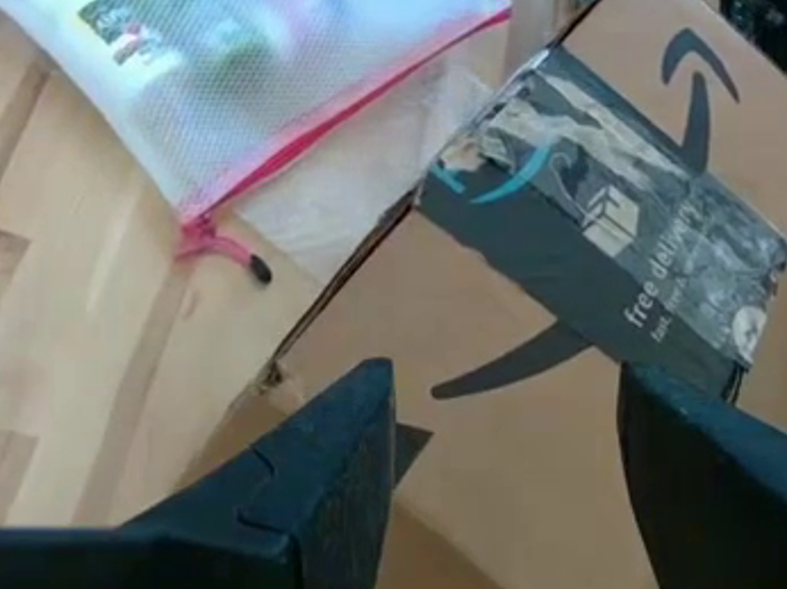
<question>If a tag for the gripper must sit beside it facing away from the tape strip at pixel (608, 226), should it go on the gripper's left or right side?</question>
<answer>left</answer>
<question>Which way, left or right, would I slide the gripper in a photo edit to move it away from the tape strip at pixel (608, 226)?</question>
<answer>left</answer>
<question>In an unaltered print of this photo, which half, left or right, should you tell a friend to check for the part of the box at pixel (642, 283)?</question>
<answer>right</answer>
